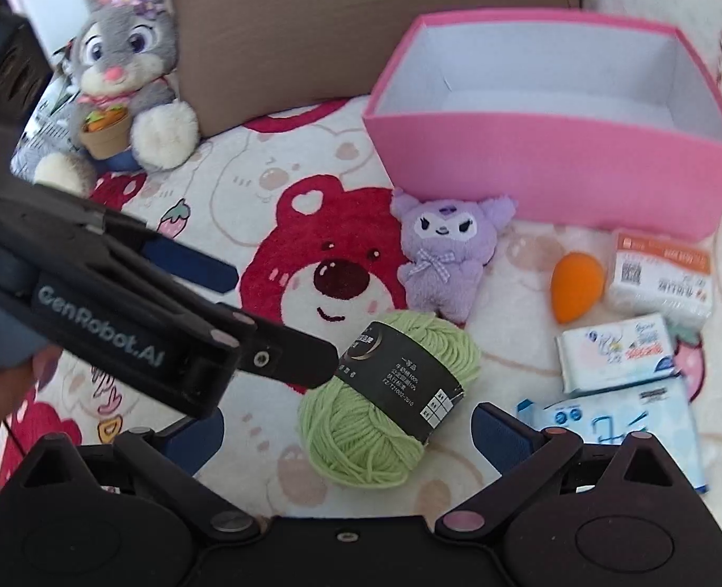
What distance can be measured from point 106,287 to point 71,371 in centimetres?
47.2

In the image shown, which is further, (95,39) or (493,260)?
(95,39)

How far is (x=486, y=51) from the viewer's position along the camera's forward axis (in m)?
0.362

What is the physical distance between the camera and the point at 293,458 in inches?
10.47

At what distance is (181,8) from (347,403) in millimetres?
687

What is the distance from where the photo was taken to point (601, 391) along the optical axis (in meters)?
0.214

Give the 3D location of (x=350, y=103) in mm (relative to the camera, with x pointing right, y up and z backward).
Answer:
(-13, 256, -487)

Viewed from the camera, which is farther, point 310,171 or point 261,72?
point 261,72

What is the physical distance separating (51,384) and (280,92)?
0.521 m

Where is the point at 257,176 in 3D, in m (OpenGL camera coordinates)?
(-0.132, 0.152, -0.481)

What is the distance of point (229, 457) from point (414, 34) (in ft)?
1.426

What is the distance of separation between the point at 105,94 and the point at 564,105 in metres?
0.671

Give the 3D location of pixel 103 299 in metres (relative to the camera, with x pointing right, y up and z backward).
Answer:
(-0.054, -0.001, -0.070)

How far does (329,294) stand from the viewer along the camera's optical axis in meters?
0.339

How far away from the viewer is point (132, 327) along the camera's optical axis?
0.239 feet

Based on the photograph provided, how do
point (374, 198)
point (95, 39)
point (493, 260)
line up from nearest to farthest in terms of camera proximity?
point (493, 260), point (374, 198), point (95, 39)

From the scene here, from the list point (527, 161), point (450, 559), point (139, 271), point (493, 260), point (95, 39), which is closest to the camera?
point (450, 559)

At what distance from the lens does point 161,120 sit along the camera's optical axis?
525 mm

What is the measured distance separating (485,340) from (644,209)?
0.163 meters

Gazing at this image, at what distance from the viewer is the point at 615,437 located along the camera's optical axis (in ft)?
0.618

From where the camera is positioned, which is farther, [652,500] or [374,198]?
[374,198]

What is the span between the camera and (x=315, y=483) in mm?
250

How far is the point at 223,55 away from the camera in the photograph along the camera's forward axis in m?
0.484
